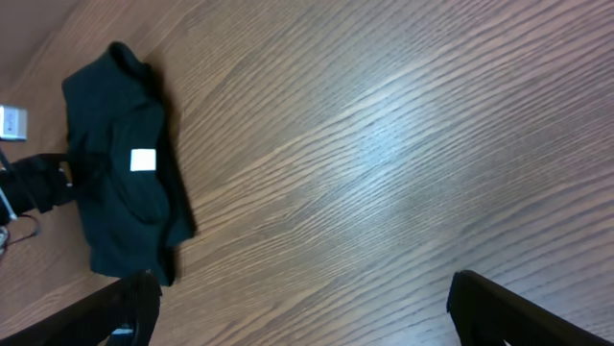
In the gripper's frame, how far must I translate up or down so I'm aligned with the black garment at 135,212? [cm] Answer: Down 15.8 centimetres.
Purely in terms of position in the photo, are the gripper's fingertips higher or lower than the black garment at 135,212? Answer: Lower.
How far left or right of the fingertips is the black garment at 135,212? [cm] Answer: Left 23.5 centimetres.
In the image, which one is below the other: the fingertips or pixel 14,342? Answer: Pixel 14,342.
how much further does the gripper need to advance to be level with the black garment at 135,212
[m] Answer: Approx. 0.292 metres.
